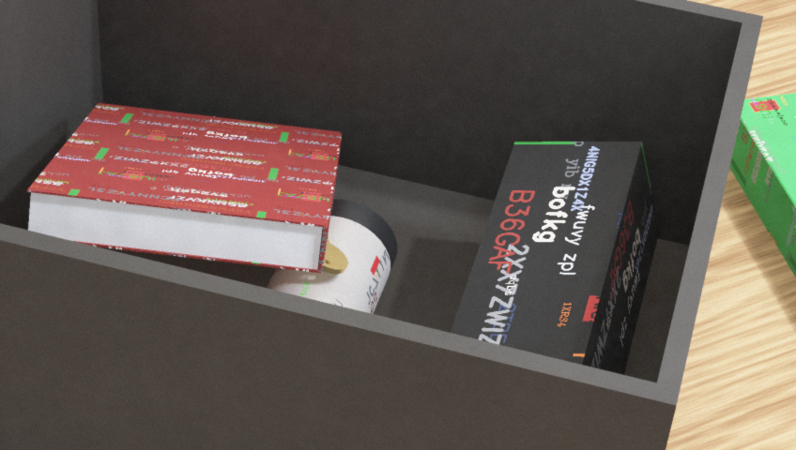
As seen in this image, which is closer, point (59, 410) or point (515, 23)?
point (59, 410)

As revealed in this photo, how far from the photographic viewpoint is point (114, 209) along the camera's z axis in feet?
2.901

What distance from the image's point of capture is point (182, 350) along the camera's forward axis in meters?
0.845

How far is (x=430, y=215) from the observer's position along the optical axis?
1.110 m

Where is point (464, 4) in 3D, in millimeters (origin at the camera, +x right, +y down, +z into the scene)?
(38, -125, 1033)

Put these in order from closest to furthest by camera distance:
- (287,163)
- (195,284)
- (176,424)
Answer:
1. (195,284)
2. (176,424)
3. (287,163)

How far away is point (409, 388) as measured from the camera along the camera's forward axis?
82.0 centimetres

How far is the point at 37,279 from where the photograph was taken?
84.1 cm

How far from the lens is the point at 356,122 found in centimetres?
111.2

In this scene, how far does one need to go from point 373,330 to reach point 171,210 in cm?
13.9

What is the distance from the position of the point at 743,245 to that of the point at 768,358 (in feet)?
0.311

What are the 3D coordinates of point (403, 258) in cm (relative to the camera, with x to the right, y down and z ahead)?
(0.3, 2.0, 108.0)

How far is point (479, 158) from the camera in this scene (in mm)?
1104

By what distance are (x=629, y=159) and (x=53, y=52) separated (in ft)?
1.105

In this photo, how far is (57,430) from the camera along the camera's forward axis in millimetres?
911

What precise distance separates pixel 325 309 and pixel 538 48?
11.43 inches

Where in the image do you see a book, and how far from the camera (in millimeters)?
(191, 187), 922 millimeters

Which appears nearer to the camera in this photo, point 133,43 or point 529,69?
point 529,69
